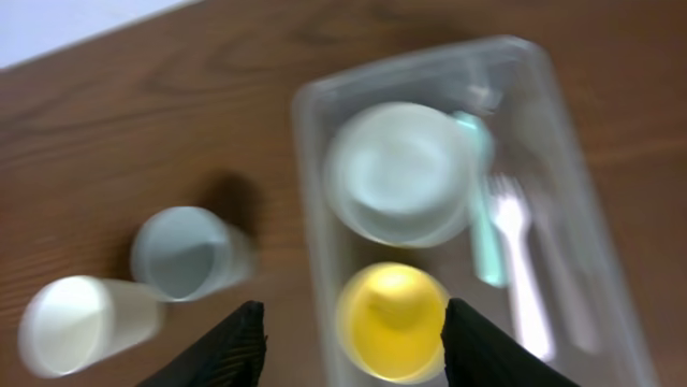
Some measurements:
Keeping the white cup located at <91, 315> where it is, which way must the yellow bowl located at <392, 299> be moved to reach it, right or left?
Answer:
Left.
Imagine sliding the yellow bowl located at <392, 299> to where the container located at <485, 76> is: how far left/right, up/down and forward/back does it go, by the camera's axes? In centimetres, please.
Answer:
Right: 7.5 centimeters; up: 17.3 centimeters; forward: 0.7 centimeters.
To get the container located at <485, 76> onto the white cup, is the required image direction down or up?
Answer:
Down.
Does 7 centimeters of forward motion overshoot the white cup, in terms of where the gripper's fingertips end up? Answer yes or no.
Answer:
No.
